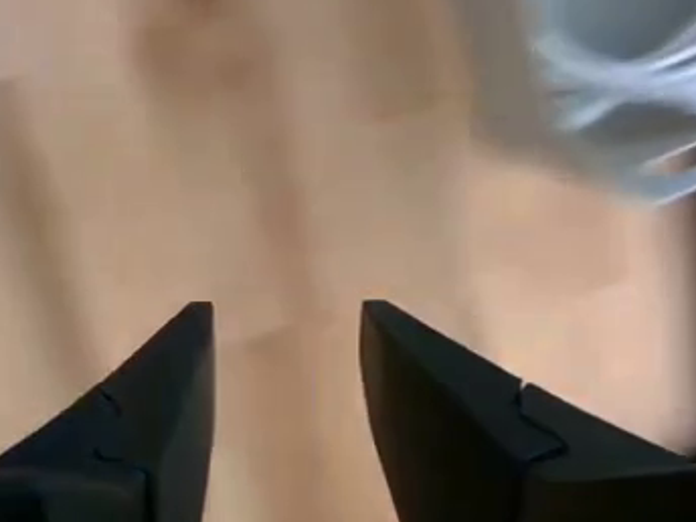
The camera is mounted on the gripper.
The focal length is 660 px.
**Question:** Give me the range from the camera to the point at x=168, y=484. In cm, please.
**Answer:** Somewhere near 6.4 cm.

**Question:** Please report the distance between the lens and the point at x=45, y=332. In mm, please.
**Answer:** Maybe 244 mm.

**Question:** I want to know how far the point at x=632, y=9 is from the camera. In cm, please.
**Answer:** Roughly 32.3 cm from the viewpoint.

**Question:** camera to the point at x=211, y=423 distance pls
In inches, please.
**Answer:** Depth: 3.7 in.

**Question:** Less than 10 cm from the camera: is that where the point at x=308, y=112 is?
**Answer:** no

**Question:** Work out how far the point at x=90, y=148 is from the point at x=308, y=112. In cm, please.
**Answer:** I'd say 9.0 cm.

